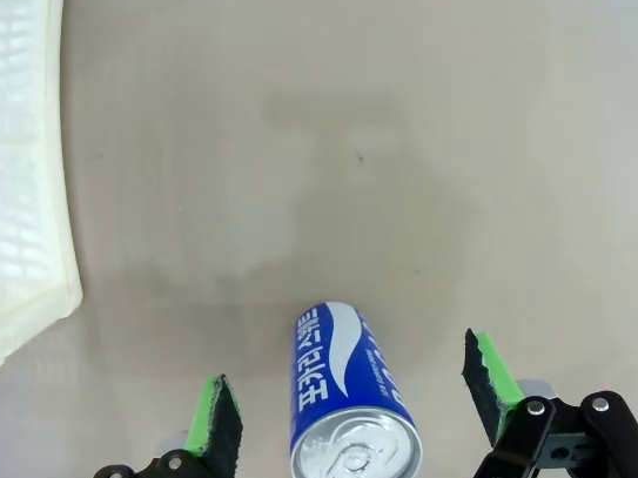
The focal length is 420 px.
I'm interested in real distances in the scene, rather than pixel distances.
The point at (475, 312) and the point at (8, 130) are 31.9 centimeters apart.
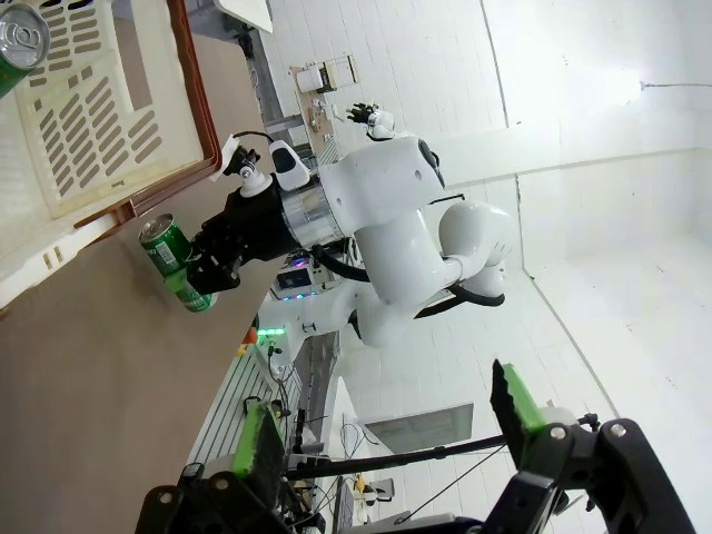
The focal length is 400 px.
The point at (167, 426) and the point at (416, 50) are 352.9 centimeters apart.
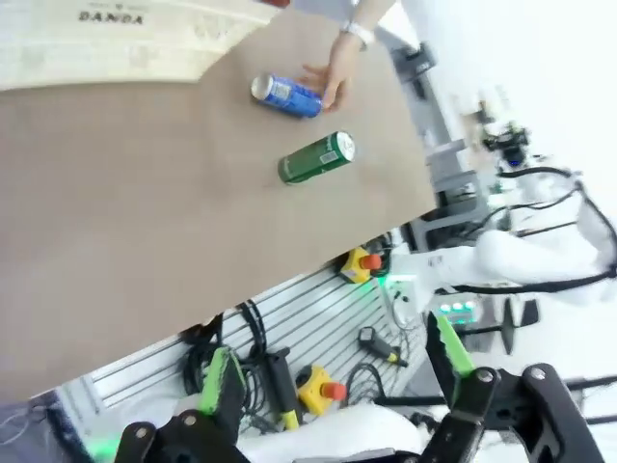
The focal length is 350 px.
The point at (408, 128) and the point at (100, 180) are 93.2 centimeters apart.
